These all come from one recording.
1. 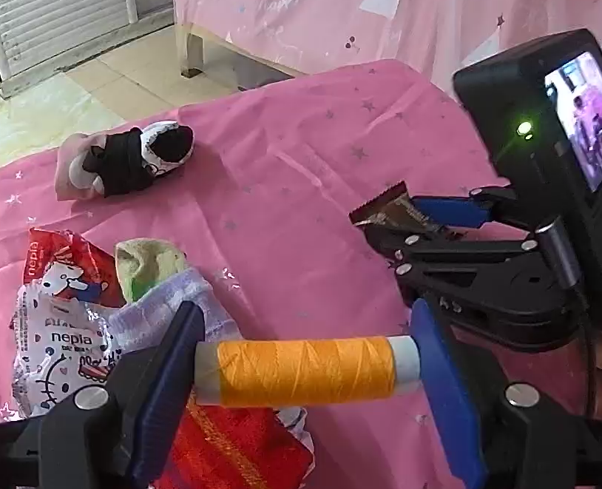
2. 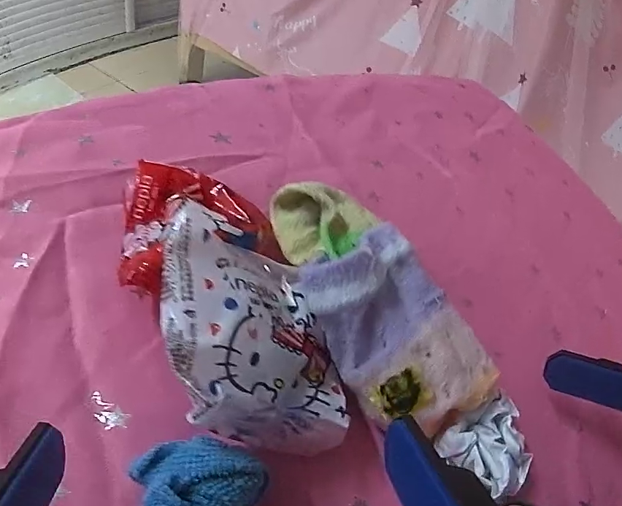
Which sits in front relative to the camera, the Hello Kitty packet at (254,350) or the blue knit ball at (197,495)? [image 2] The blue knit ball
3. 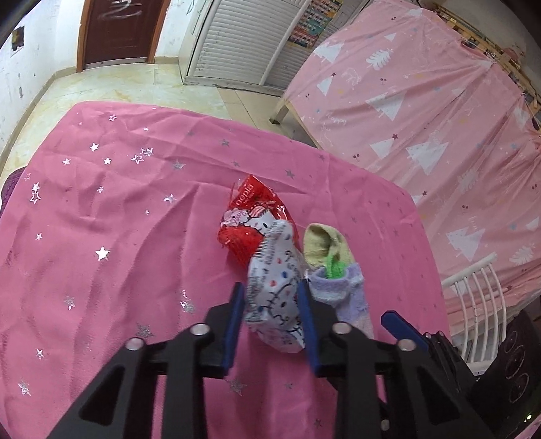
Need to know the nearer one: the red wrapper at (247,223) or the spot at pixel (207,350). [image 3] The spot at pixel (207,350)
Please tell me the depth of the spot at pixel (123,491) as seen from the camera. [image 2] 0.116 metres
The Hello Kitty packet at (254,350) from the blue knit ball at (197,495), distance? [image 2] 0.044 metres
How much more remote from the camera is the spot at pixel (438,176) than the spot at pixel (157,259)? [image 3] 0.716 metres
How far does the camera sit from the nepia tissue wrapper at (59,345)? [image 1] 0.176 metres
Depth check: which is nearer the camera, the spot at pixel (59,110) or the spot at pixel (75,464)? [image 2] The spot at pixel (75,464)
